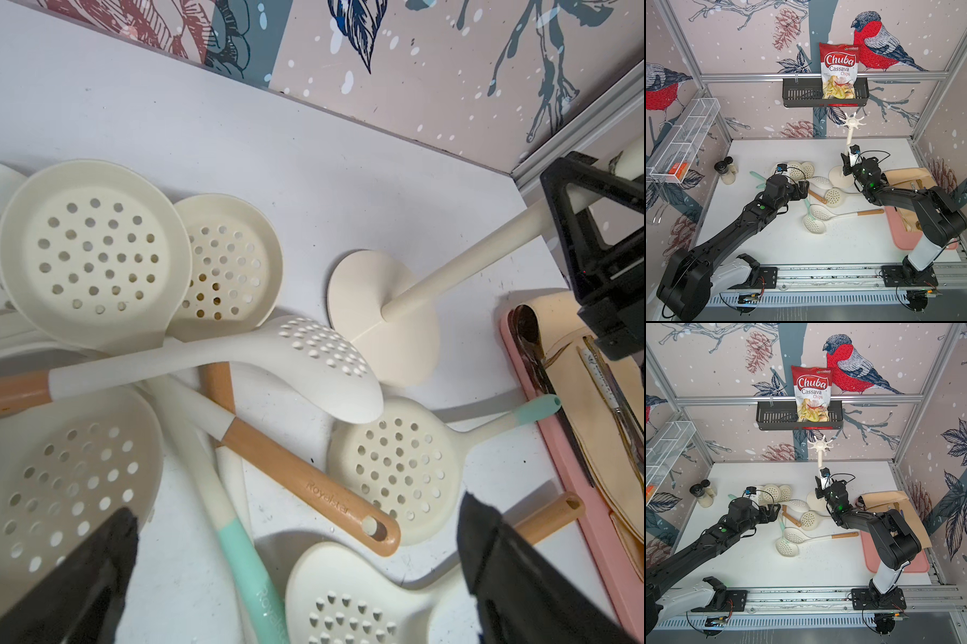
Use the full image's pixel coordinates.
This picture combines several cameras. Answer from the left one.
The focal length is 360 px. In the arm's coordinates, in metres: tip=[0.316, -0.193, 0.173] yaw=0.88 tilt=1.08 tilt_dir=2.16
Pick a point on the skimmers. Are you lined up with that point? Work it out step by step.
Skimmers: pixel (93, 256)
Going straight down, the gripper lands at: (176, 535)
Offset right in the picture ≈ -0.080 m
Offset up in the picture ≈ 0.136 m
Picture right, in the arm's axes = (cos(yaw), sin(yaw)) = (cos(0.88), sin(0.88)) = (0.637, 0.771)
Picture up, in the arm's axes = (-sin(yaw), cos(yaw)) = (-0.771, 0.637)
Move = offset right · picture right + offset up · picture up = -0.080 · (0.637, 0.771) + 0.136 · (-0.771, 0.637) = (-0.156, 0.025) m
Target = tip + move = (0.316, -0.193) + (-0.156, 0.025) = (0.160, -0.168) m
Length of the move = √((-0.156)² + 0.025²) = 0.158 m
Lined up (within 0.02 m)? 0.158 ≥ 0.02, so no
